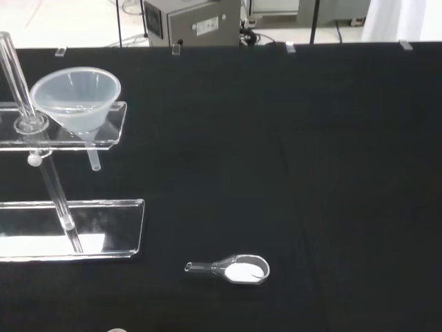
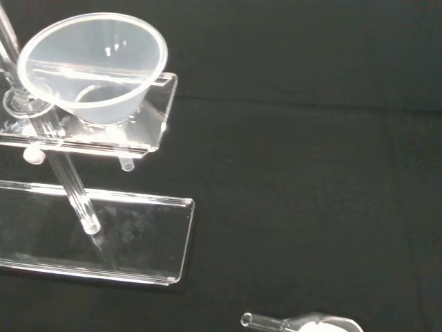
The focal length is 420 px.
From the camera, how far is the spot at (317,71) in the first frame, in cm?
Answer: 92.0
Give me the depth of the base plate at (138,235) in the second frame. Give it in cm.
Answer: 43.7
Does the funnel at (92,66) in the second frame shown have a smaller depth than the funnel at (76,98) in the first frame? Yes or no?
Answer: yes
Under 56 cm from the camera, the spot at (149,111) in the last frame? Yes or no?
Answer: yes
